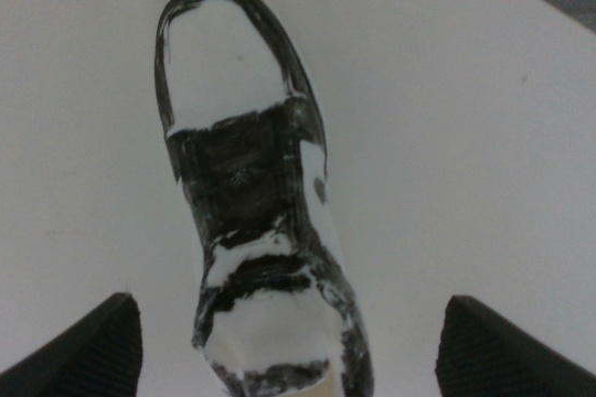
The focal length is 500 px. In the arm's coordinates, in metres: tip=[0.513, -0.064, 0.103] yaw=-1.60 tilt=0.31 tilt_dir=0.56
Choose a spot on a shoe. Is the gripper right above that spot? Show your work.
Shoe: pixel (256, 210)
Going straight down, the gripper lands at: (299, 300)
Gap right in the picture ≈ -0.015 m
Gap up in the picture ≈ 0.024 m
Picture right, in the arm's axes = (cos(yaw), sin(yaw)) = (cos(-1.60), sin(-1.60)) = (-0.029, -1.000)
Picture up, in the arm's axes = (-sin(yaw), cos(yaw)) = (1.000, -0.029)
Move = gap right × picture right + gap up × picture up = -0.015 × (-0.029, -1.000) + 0.024 × (1.000, -0.029) = (0.024, 0.014) m
Goal = tip + move = (0.513, -0.064) + (0.024, 0.014) = (0.537, -0.050) m
Length of the move = √(0.024² + 0.014²) = 0.028 m
Lined up (within 0.02 m)? 0.028 ≥ 0.02, so no
